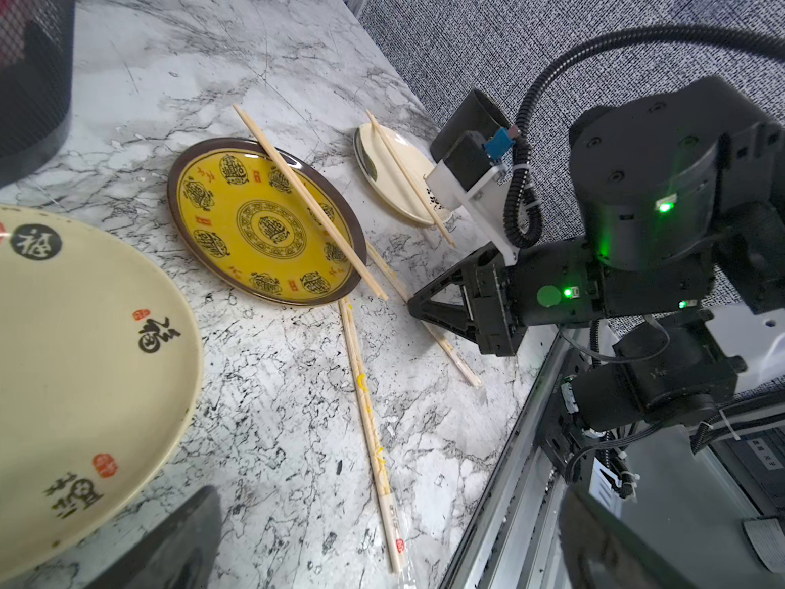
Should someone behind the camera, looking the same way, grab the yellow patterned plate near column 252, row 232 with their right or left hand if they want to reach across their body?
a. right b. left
a. right

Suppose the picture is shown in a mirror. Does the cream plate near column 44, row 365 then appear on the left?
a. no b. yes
a. no

